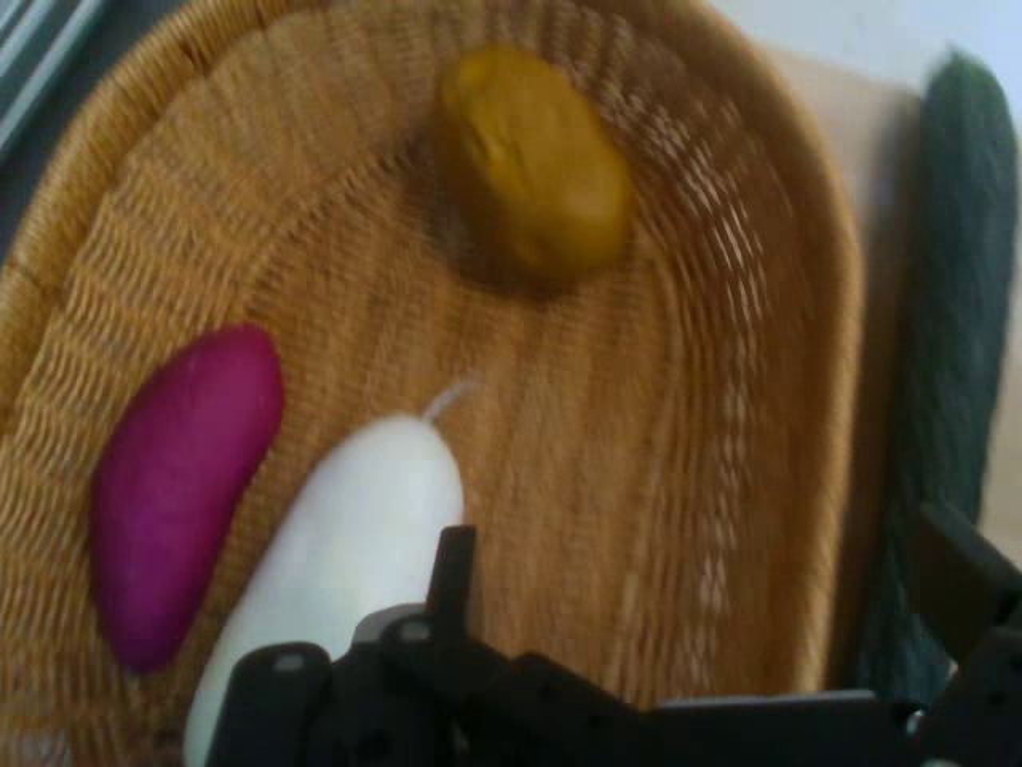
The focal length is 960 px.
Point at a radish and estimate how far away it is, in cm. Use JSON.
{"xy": [344, 544], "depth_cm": 28.8}
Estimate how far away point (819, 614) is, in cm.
26.6
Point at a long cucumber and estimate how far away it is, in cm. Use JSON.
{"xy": [960, 290], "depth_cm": 33.8}
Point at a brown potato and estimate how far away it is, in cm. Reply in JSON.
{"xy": [534, 158], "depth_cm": 33.5}
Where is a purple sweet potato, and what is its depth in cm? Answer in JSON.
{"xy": [176, 480], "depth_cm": 30.6}
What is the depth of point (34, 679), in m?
0.309
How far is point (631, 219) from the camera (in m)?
0.353
